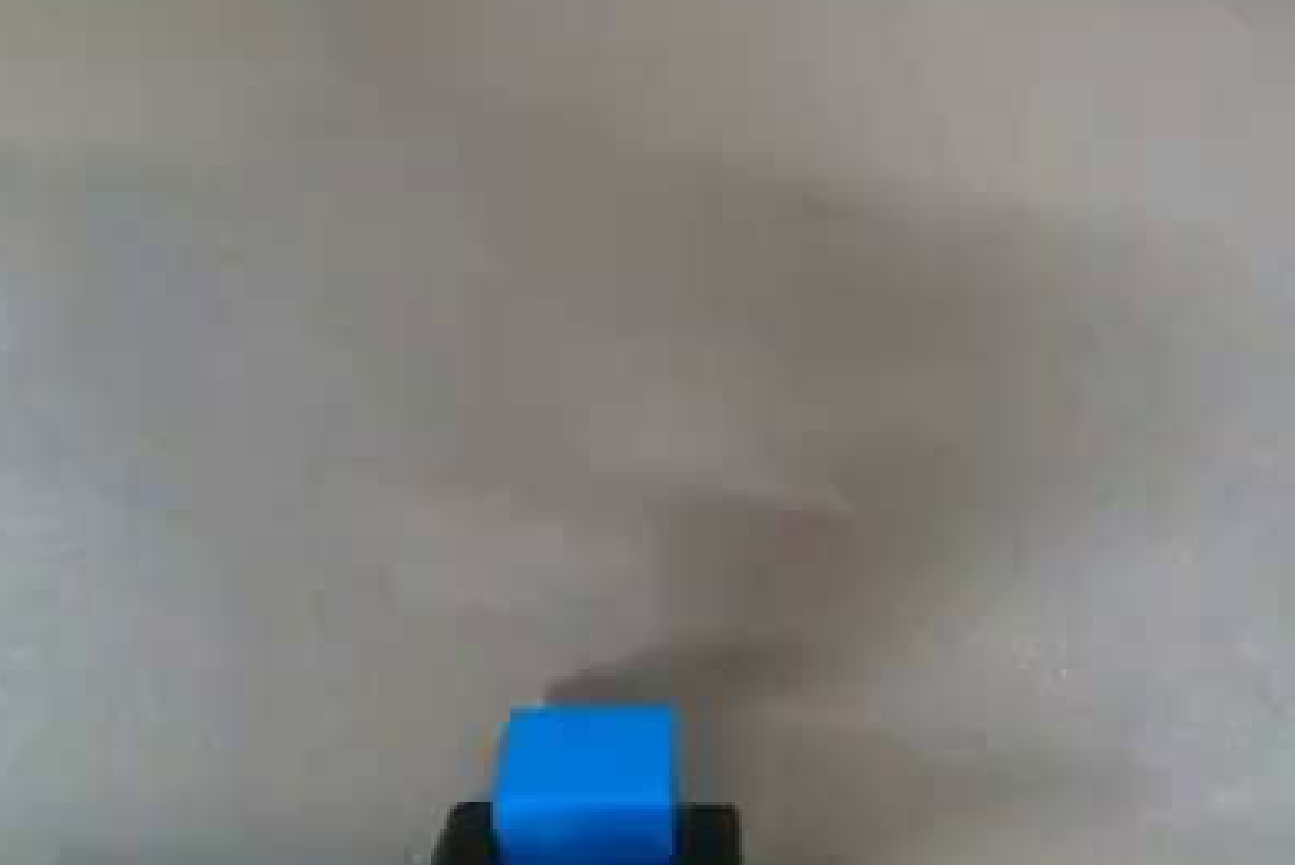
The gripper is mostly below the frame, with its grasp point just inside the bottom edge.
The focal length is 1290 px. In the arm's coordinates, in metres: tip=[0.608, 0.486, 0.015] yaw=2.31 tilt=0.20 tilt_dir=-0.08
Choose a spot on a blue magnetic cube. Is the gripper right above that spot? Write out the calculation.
Blue magnetic cube: at (584, 793)
Going straight down, the gripper lands at: (603, 859)
Gap right in the picture ≈ 0.003 m
Gap up in the picture ≈ 0.019 m
Picture right, in the arm's axes = (cos(yaw), sin(yaw)) = (cos(2.31), sin(2.31)) = (-0.674, 0.739)
Picture up, in the arm's axes = (-sin(yaw), cos(yaw)) = (-0.739, -0.674)
Move = gap right × picture right + gap up × picture up = 0.003 × (-0.674, 0.739) + 0.019 × (-0.739, -0.674) = (-0.016, -0.011) m
Goal = tip + move = (0.608, 0.486) + (-0.016, -0.011) = (0.592, 0.475) m
Length of the move = √((-0.016)² + (-0.011)²) = 0.019 m
Lined up (within 0.02 m)? 0.019 < 0.02, so yes
